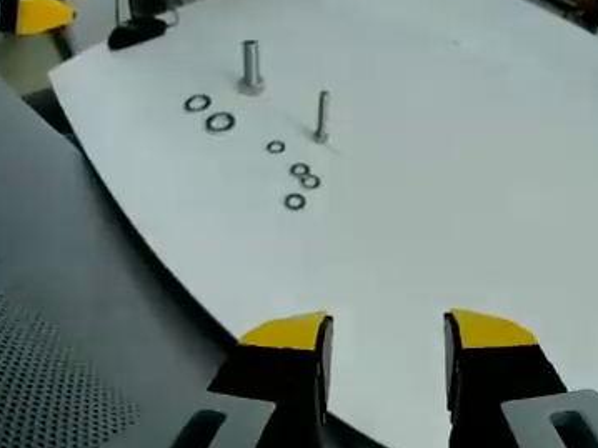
camera to point (109, 307) distance pls
In cm, please. Reply in plain English.

The range from the camera to point (109, 307) is 27.0 centimetres.

By what amount is point (235, 154) deeper than point (367, 247) (cm)? Reply in plain English.

Point (235, 154) sits deeper in the scene than point (367, 247), by 6.3 centimetres.

From the camera, how far is point (94, 147) (cm)? Reply in plain English.

As far as I can tell, point (94, 147) is 36.9 centimetres from the camera.

how far away is point (109, 307) from point (174, 204)
In cm, please. Reply in plain English.

The estimated distance from point (109, 307) to point (174, 204) is 11.8 centimetres.

How far is point (592, 247) from where the picture was taken (cm)? Reply in plain English.

Point (592, 247) sits 28.3 centimetres from the camera.

